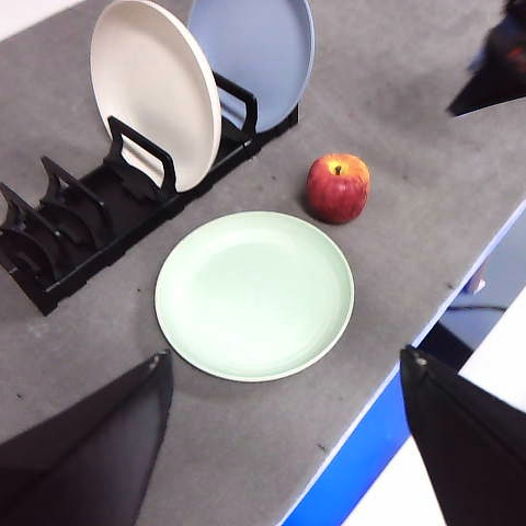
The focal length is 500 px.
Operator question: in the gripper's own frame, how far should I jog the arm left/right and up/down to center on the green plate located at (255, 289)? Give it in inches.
Left by 1.3 in; down by 5.4 in
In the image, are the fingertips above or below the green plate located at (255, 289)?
Below
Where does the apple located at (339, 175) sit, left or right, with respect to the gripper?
Right
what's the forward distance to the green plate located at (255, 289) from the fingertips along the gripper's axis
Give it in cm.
Approx. 36.4 cm
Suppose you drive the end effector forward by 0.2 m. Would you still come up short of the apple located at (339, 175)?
Yes
